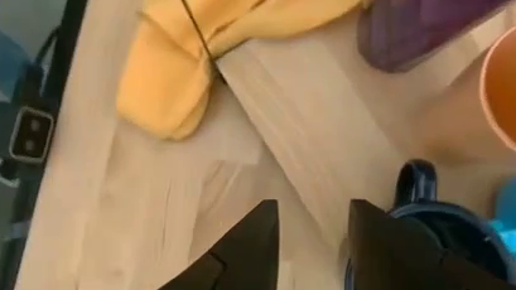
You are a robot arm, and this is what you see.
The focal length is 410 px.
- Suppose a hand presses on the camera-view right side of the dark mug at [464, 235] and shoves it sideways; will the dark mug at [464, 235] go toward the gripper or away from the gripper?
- toward the gripper
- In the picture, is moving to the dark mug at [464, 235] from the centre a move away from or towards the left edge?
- away from
